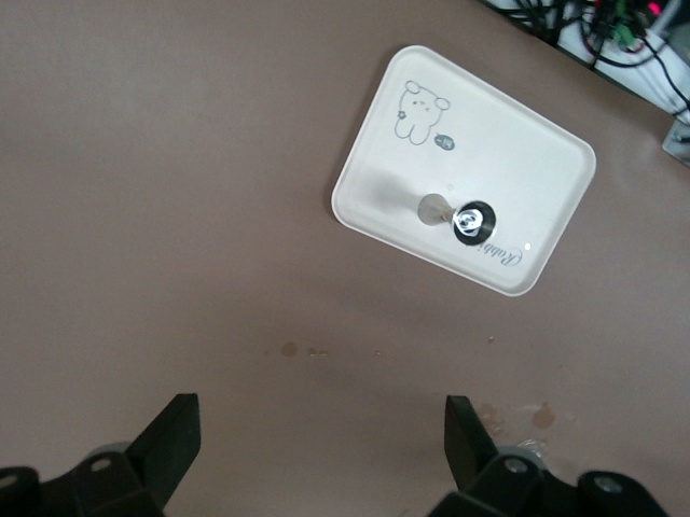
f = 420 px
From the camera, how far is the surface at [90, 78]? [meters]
about 0.424 meters
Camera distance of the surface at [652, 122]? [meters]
about 0.551 meters
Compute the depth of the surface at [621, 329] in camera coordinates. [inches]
about 25.0 inches
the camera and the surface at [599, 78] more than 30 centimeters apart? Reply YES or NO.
YES
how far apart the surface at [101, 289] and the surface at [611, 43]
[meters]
about 0.685 meters
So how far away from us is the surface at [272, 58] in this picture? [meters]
about 0.451 meters
